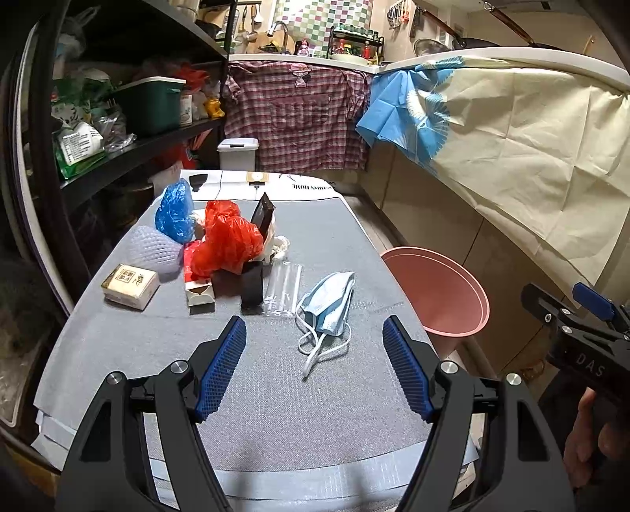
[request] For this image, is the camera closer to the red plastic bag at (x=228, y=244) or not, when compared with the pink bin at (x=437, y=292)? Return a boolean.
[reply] true
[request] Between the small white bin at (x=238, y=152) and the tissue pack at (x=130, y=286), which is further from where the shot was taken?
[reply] My answer is the small white bin.
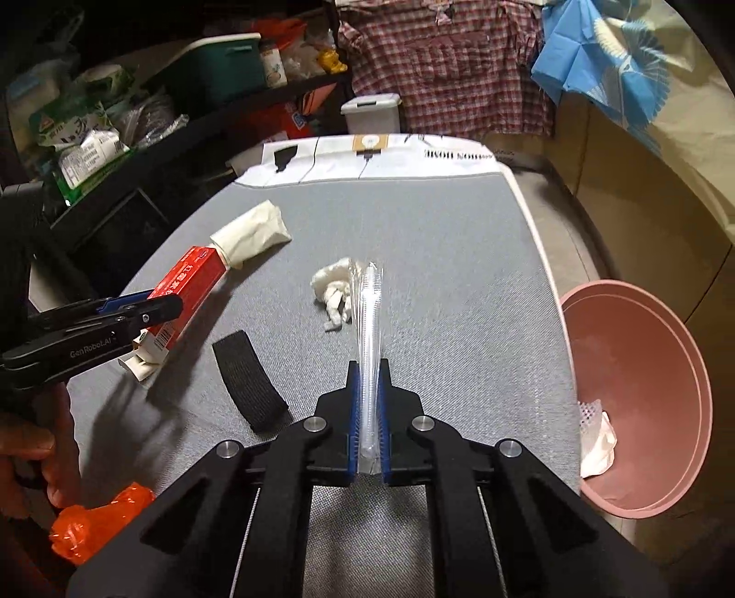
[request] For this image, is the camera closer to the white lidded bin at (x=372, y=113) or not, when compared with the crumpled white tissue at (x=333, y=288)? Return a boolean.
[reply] false
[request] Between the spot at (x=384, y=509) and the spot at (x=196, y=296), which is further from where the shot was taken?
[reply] My answer is the spot at (x=196, y=296).
